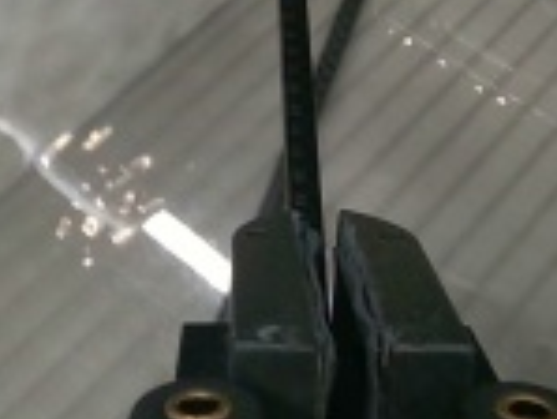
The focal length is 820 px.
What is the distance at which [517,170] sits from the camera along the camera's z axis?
21.7 cm

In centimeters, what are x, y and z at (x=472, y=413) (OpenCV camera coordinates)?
(1.6, 1.7, 6.8)

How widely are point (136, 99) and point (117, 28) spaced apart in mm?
22

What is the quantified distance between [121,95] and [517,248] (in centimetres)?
11.4

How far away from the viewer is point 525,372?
0.191 m

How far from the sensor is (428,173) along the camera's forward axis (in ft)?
0.712

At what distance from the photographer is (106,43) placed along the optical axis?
21.4 centimetres

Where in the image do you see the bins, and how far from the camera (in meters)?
(5,331), 0.195 meters

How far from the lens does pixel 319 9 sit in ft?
0.801

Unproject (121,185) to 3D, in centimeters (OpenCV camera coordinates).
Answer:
(-4.2, -0.6, 21.5)

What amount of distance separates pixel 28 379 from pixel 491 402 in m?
0.145

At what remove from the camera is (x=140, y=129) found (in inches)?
8.77

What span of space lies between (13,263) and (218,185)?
57 mm

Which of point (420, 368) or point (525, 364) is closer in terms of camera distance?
point (420, 368)

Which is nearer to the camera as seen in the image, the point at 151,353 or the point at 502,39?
the point at 151,353

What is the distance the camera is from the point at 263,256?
9.0cm

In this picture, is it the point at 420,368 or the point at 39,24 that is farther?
the point at 39,24

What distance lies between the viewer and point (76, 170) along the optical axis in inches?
8.54

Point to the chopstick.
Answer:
[297,31]
